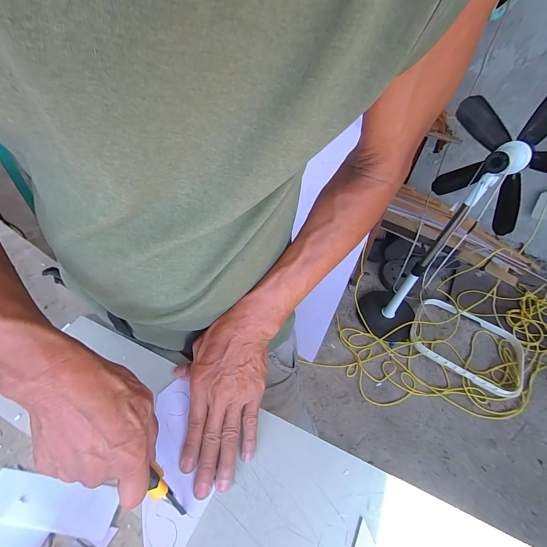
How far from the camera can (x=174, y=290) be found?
9.65 inches

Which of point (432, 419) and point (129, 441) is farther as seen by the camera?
point (432, 419)

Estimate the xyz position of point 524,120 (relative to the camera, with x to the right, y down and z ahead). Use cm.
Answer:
(82.3, -50.1, 87.3)

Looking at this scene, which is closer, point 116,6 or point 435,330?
point 116,6

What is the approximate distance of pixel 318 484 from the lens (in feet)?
0.92

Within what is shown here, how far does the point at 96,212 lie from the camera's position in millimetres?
198

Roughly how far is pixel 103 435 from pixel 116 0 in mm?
265

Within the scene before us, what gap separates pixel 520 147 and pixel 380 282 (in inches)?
32.78

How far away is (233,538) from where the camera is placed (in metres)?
0.25

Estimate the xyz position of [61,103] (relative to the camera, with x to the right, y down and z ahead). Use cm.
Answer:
(-10.8, -8.6, 13.5)

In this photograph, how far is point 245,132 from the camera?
16.7cm

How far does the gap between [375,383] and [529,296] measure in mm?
928

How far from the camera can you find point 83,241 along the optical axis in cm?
21.9

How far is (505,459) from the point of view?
951 millimetres

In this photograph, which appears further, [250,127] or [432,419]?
[432,419]

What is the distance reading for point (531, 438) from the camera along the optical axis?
1.03m

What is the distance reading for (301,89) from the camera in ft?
0.47

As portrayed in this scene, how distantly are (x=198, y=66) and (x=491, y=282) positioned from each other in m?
1.60

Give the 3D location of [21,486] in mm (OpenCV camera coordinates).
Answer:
(-255, 215, 269)

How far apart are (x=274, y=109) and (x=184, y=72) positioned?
0.05m

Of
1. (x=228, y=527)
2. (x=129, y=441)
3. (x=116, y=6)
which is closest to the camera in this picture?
(x=116, y=6)

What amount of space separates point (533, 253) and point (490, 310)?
1.247ft

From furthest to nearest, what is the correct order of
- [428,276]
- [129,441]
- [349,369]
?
[349,369] > [428,276] > [129,441]
